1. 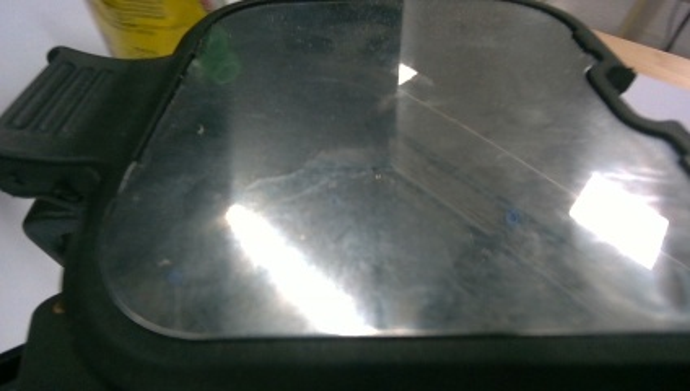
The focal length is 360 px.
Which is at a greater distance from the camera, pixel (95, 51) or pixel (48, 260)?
Pixel (95, 51).
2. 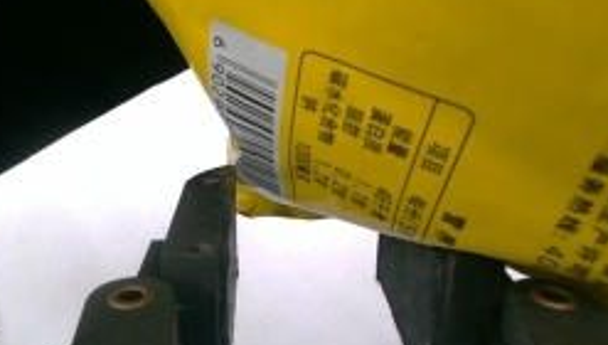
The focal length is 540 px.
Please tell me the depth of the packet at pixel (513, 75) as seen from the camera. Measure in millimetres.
Approximately 62 millimetres.
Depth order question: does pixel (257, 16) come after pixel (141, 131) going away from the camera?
No.
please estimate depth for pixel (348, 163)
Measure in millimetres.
Approximately 71 millimetres.
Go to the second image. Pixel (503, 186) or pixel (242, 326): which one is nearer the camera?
Pixel (503, 186).
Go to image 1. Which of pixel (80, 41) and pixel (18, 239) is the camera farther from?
Pixel (80, 41).
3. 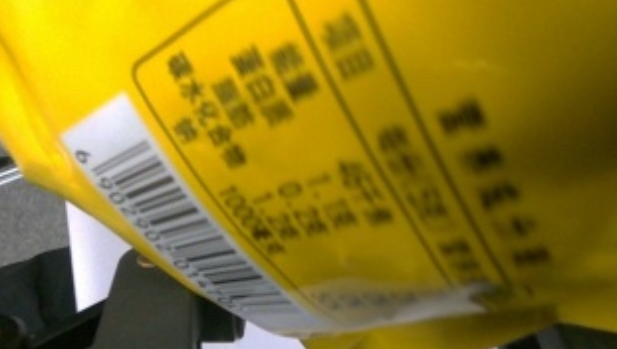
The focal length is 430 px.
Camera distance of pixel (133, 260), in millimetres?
Approximately 78 millimetres.
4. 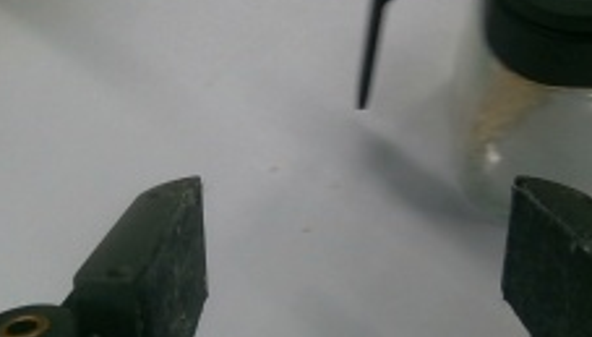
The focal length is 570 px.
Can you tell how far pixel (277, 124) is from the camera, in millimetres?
Approximately 211 millimetres.
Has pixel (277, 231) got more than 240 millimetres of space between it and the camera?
No.
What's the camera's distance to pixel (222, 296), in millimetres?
Approximately 177 millimetres.
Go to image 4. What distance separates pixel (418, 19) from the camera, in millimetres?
Approximately 230 millimetres.
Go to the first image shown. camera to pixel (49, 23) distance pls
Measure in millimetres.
Approximately 315 millimetres.
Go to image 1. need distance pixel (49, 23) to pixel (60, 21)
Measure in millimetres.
Approximately 10 millimetres.
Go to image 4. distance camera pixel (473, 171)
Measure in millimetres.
Approximately 188 millimetres.
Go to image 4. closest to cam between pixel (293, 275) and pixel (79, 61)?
Pixel (293, 275).
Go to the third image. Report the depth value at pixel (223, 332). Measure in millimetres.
Approximately 82 millimetres.
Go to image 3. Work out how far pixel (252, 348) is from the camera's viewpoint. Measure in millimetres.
Approximately 156 millimetres.
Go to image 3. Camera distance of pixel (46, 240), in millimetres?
Approximately 1063 millimetres.
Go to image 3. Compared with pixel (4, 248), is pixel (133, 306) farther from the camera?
No.
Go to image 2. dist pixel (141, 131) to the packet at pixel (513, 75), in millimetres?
Approximately 370 millimetres.
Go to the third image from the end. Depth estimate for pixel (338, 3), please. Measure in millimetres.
Approximately 75 millimetres.
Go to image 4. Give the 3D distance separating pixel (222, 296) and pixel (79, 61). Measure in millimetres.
Approximately 127 millimetres.
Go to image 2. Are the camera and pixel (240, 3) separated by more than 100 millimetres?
No.
